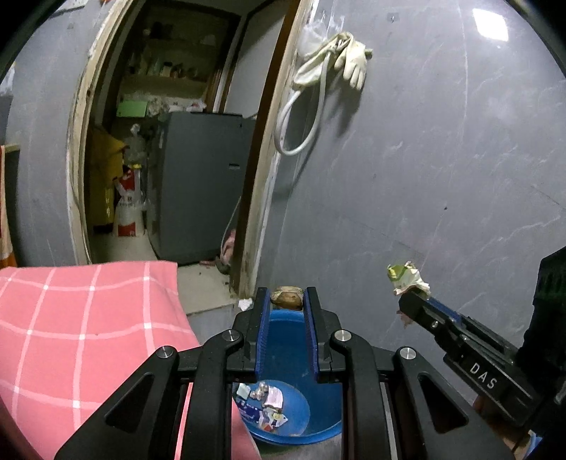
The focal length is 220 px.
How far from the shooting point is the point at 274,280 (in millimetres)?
1052

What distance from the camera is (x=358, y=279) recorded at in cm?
68.3

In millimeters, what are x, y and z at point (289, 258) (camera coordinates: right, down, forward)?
(21, 89, 953)

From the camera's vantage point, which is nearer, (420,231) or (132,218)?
(420,231)

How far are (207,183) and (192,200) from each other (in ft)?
0.389

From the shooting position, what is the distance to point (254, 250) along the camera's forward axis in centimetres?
96.2

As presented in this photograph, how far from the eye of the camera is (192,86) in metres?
1.426

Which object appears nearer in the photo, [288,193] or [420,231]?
[420,231]

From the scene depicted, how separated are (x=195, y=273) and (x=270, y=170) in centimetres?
73.2

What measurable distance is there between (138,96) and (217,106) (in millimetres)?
727

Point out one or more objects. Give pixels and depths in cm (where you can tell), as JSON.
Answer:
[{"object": "small brown scrap", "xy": [286, 297], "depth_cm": 12.0}, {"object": "pink-checked worktop", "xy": [88, 318]}]

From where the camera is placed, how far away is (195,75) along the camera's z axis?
4.522ft

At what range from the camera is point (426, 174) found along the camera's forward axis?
1.563 feet

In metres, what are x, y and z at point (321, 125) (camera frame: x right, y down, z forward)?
(0.143, -0.433, 0.741)

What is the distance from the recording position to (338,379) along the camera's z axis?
0.065 metres

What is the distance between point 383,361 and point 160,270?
0.371 meters

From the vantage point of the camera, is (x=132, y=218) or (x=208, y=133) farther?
(x=132, y=218)

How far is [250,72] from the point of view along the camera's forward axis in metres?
1.176
